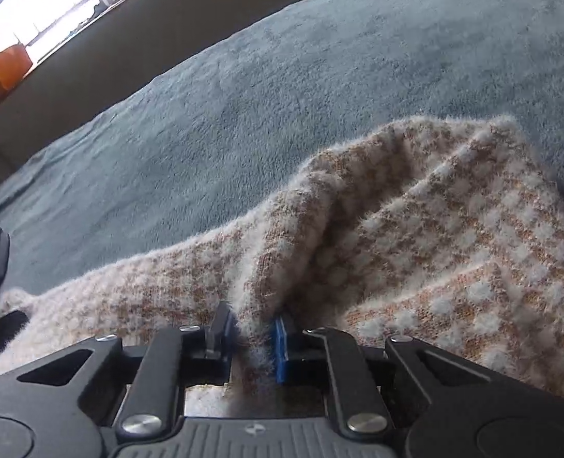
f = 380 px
How far from the camera would you say the spot at pixel (352, 309) is?
Options: 13.6 cm | 8.6 cm | 3.4 cm | 5.4 cm
Answer: 13.6 cm
What's the depth of the spot at pixel (347, 162) in this frame?
Options: 34.9 cm | 15.7 cm | 23.4 cm
Answer: 15.7 cm
distance camera the spot at pixel (339, 444)
Options: 8.1 cm | 3.6 cm | 2.4 cm | 5.4 cm
Answer: 5.4 cm
How far away from the viewer does the spot at pixel (418, 364) sit?
Options: 14.8 cm | 7.8 cm | 4.1 cm
Answer: 7.8 cm
